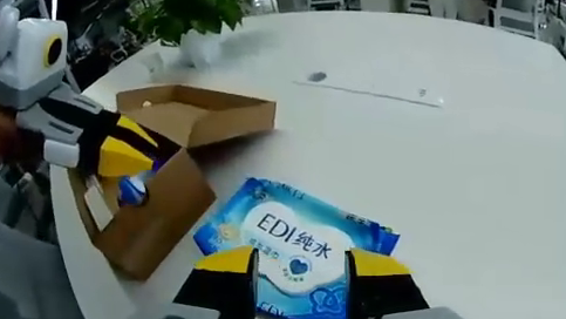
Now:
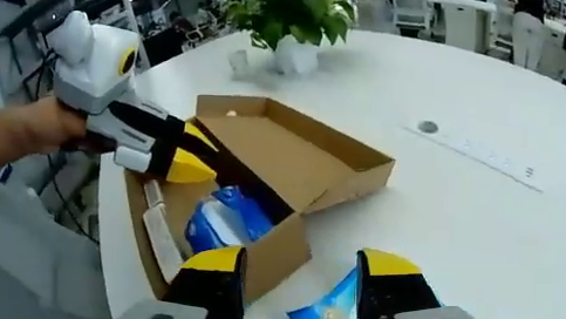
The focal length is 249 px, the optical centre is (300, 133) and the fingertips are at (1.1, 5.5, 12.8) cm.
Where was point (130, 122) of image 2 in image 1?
[59, 115]
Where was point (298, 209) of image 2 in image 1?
[184, 146]
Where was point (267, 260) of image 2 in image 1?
[168, 195]
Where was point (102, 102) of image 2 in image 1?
[30, 96]
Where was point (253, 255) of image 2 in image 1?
[155, 188]
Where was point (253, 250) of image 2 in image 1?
[151, 186]
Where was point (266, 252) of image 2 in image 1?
[163, 188]
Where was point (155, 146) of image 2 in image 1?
[82, 136]
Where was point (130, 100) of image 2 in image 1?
[62, 96]
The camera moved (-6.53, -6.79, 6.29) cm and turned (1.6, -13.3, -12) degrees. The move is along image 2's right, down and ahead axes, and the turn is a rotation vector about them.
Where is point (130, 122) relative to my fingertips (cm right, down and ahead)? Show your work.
Match in image 1: (59, 115)
Lens distortion: too large to triangulate
Depth by eye ~ 20.3 cm
Right of the camera ~ -16.7 cm
Down from the camera ~ -1.1 cm
Offset = (right, down, depth) - fingertips = (-16.7, -1.1, 20.3) - (1.1, 5.5, 12.8) = (-17.8, -6.6, 7.5) cm
Between the fingers? no
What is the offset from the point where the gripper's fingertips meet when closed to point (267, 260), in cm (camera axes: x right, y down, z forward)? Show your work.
Match in image 1: (168, 195)
Lens distortion: too large to triangulate
Depth by eye ~ 20.5 cm
Right of the camera ~ -3.0 cm
Down from the camera ~ 11.6 cm
Offset = (right, down, depth) - fingertips = (-3.0, 11.6, 20.5) - (1.1, 5.5, 12.8) = (-4.1, 6.1, 7.7) cm
Between the fingers? no
